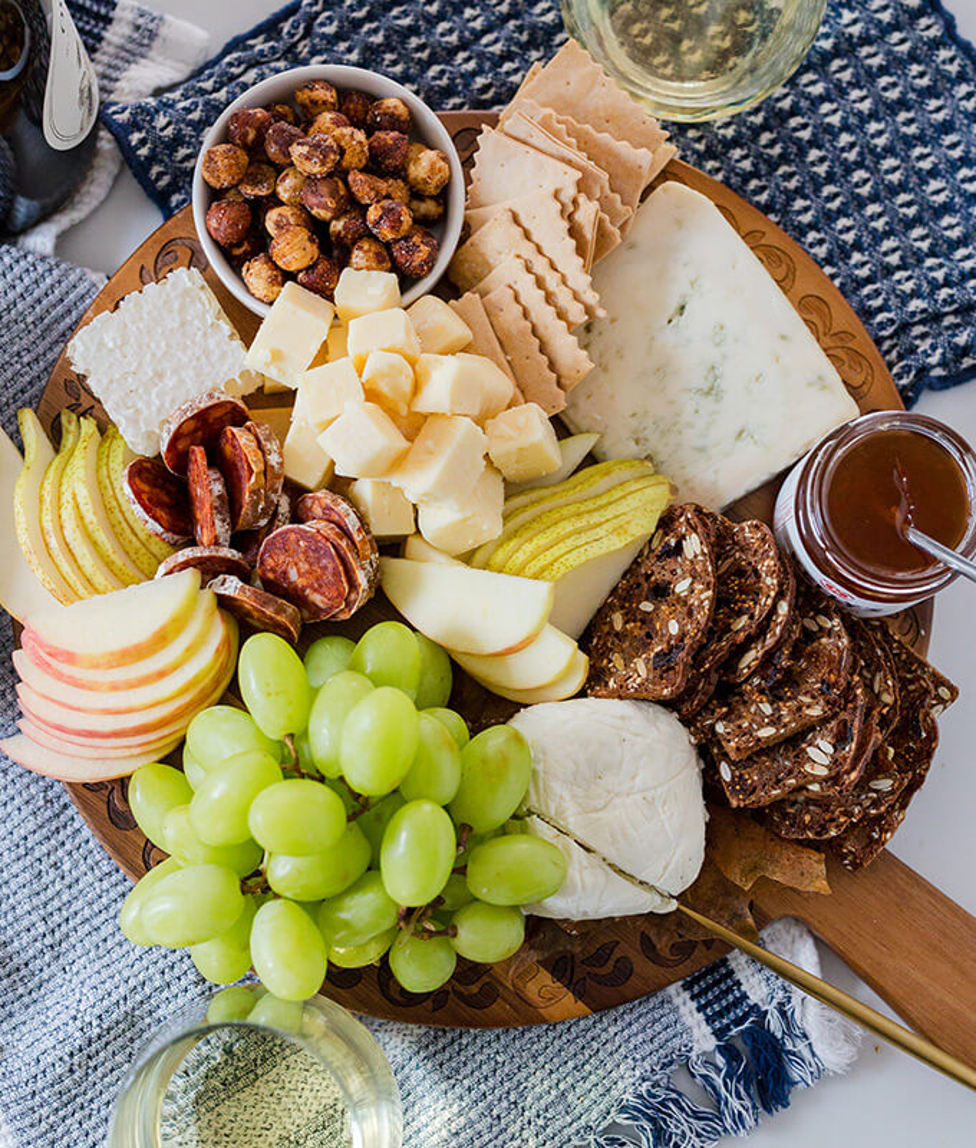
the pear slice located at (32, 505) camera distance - 60.0 cm
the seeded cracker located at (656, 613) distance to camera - 59.8 cm
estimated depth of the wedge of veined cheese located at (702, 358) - 62.5 cm
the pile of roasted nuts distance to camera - 59.2 cm
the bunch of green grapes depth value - 52.4 cm
